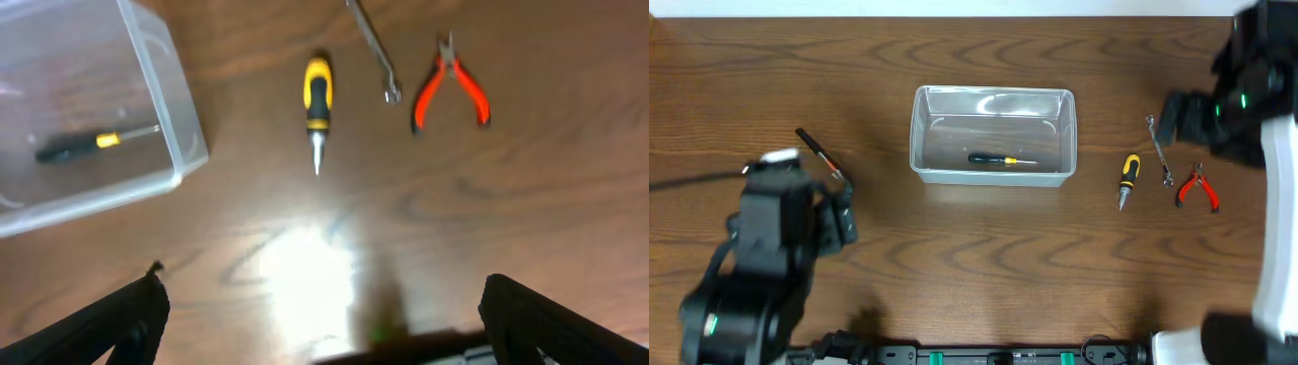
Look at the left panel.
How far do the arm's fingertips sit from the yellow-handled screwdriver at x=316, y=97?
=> My estimate: 27.1 cm.
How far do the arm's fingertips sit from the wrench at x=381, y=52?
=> My estimate: 31.4 cm.
